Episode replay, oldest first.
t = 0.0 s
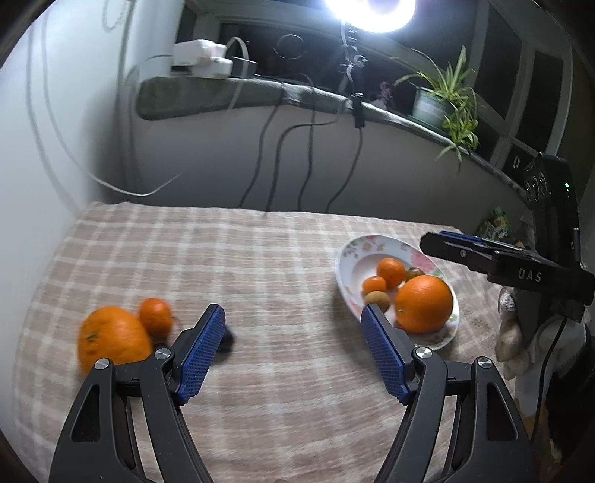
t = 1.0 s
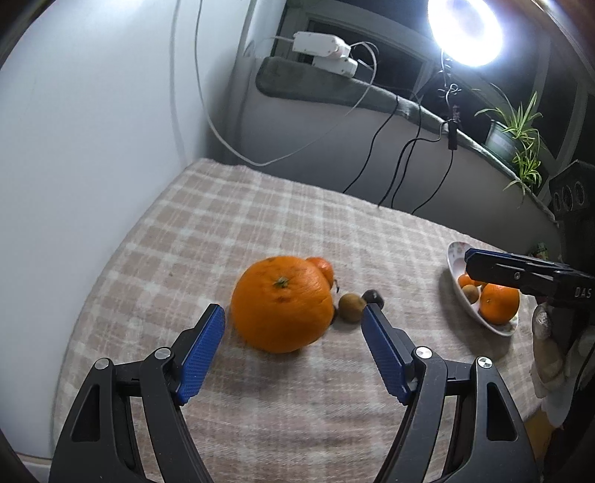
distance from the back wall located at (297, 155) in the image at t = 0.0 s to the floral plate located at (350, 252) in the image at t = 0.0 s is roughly twenty-seven centimetres
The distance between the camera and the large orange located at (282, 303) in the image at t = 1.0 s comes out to fourteen centimetres.
